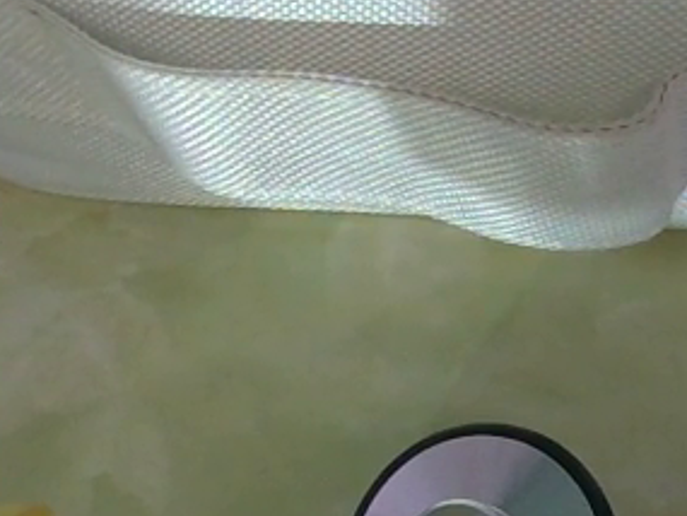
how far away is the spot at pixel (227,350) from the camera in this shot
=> 19.3 cm
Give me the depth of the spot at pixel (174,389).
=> 19.0 cm
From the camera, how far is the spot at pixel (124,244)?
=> 21.4 cm
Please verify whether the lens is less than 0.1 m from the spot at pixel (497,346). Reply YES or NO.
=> NO
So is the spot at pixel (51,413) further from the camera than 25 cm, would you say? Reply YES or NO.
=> NO
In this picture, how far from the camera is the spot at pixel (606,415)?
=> 17.1 cm
